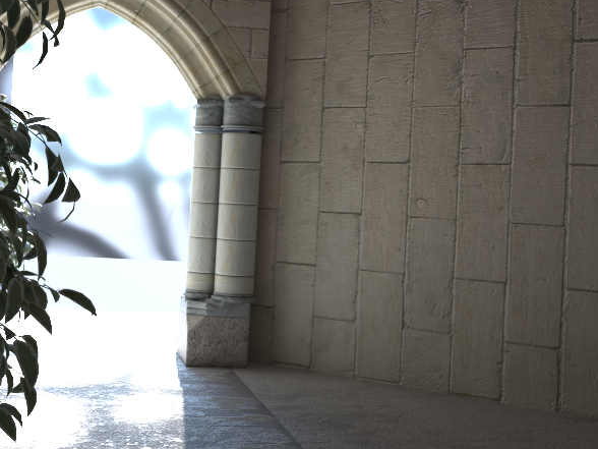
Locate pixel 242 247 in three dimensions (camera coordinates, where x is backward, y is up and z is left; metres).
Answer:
(-5.81, -0.15, 0.37)

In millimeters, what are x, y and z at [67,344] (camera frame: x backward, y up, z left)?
(-6324, -855, 1646)

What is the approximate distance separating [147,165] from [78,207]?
68cm

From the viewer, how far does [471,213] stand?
537cm

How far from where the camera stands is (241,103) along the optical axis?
19.0 ft

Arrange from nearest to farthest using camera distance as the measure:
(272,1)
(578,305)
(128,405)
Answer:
(128,405) → (578,305) → (272,1)

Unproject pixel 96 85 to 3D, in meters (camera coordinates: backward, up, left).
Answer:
(-7.41, 1.17, 1.70)

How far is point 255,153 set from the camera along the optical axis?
5846 millimetres

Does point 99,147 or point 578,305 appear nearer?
point 578,305

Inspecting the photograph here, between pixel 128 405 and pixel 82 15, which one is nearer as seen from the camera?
pixel 128 405

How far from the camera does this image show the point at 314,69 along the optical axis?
19.4 feet

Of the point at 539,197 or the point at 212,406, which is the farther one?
the point at 539,197

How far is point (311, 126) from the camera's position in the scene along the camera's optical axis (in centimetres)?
593

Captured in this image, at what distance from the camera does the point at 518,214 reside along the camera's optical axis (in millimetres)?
5230

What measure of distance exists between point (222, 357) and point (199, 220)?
91cm

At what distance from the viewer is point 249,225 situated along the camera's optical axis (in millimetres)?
5835

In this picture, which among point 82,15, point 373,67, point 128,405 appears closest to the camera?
point 128,405

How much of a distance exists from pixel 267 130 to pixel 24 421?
277 cm

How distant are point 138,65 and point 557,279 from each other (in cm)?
400

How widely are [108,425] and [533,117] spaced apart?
2891 mm

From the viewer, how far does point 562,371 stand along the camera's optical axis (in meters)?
5.09

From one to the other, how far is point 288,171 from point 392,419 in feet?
6.62

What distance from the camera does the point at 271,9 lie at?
6.11m
